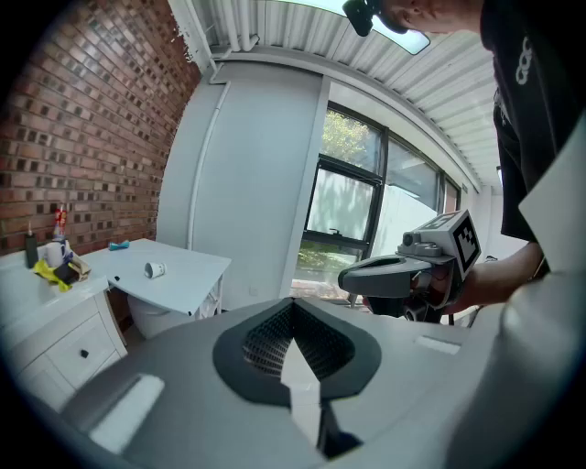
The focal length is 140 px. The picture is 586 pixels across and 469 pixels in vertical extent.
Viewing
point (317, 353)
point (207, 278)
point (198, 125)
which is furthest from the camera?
point (198, 125)

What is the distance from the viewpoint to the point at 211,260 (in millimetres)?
829

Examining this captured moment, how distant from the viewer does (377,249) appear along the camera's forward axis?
1.747m

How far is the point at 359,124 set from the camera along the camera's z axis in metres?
1.487

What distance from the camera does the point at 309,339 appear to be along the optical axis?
0.083m

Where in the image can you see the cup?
[153, 270]

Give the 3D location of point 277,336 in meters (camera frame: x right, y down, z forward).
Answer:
(-0.011, 0.073, 0.083)

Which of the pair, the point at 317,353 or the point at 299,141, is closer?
the point at 317,353

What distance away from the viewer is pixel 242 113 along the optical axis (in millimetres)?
986

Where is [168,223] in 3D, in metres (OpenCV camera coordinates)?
(-1.152, -0.080, 1.014)

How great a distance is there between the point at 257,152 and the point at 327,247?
4.041 feet

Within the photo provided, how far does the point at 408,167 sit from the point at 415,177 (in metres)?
0.210

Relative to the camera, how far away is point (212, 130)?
3.192 ft

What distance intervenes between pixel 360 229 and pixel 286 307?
177.1cm

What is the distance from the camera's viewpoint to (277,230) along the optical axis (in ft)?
3.813

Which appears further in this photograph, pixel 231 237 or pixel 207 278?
pixel 231 237

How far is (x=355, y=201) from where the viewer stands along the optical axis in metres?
1.596

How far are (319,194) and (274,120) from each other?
88.5 centimetres
